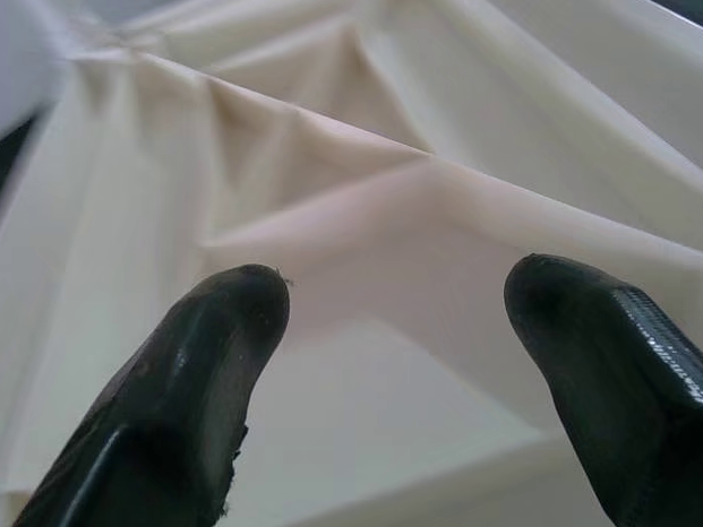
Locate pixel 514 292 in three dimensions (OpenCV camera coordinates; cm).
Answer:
(3.4, 0.6, 9.6)

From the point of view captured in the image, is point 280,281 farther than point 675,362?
Yes

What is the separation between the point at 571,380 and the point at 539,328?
0.039 feet

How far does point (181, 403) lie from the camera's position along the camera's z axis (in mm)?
58

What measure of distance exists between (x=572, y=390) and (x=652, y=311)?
20mm

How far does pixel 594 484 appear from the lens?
71 mm

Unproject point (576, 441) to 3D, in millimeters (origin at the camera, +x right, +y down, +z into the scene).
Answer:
(38, 30, 76)

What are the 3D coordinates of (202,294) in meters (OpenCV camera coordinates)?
(-0.025, 0.005, 0.078)

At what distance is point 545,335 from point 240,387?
0.182 feet

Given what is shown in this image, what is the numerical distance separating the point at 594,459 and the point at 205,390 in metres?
0.059

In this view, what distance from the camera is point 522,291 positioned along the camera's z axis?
0.093 m

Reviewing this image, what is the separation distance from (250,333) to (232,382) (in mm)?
12

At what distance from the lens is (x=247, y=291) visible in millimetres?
85

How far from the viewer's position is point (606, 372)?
0.223 feet

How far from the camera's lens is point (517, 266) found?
97mm

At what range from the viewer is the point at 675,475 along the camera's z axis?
5.6cm

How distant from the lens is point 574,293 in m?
0.076

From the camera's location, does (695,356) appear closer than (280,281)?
Yes

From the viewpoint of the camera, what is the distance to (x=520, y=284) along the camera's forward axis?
94 millimetres

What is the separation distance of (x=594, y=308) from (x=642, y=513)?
0.093ft
